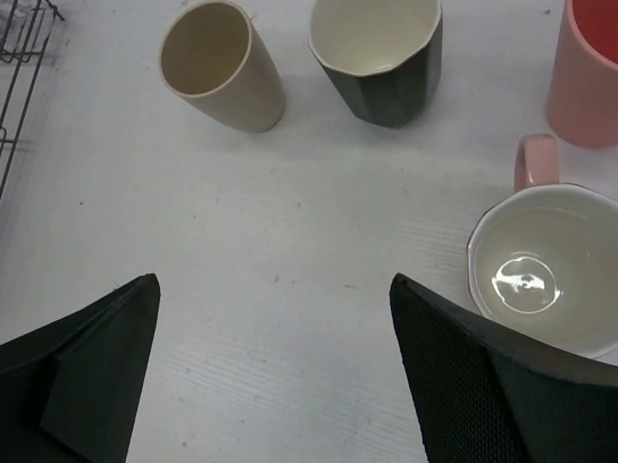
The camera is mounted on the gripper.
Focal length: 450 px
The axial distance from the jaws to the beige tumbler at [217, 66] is 10.2 inches.
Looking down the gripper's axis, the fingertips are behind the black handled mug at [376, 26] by 7.8 inches.
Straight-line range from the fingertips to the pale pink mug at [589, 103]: 8.8 inches.
